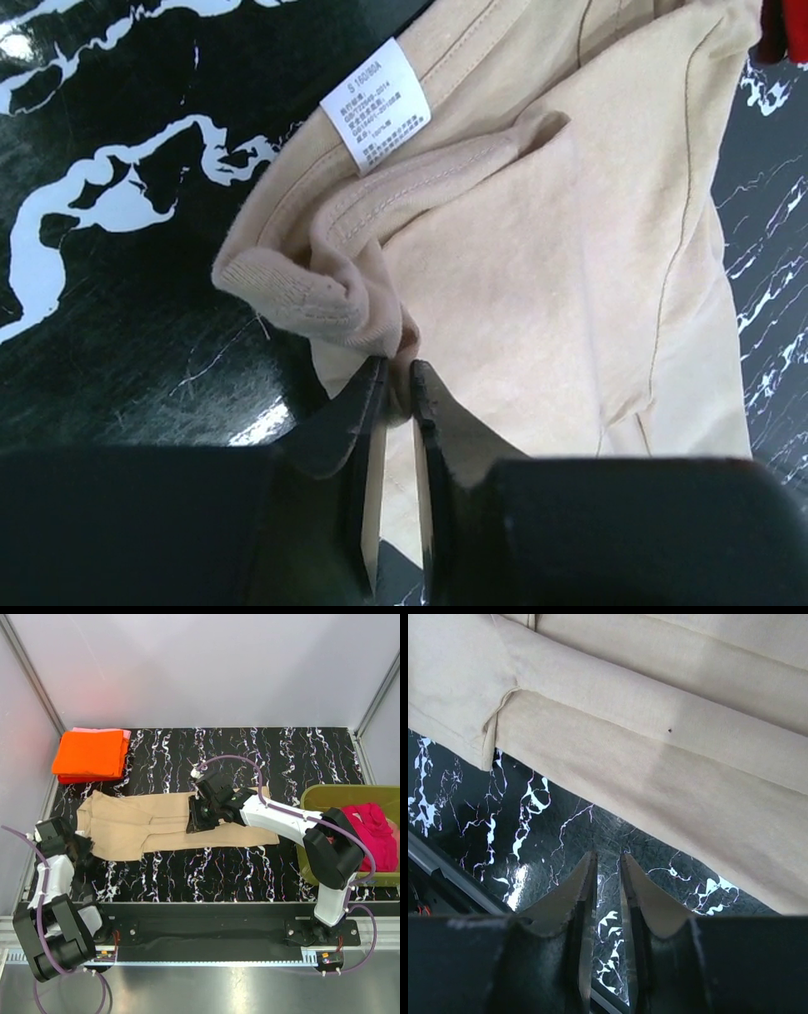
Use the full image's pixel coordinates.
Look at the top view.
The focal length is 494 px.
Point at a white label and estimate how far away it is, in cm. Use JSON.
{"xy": [376, 103], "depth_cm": 14.8}
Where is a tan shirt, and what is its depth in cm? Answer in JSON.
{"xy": [568, 252], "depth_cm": 20.0}
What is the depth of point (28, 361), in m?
0.130
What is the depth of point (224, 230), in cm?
14.5
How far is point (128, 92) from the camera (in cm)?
12.2
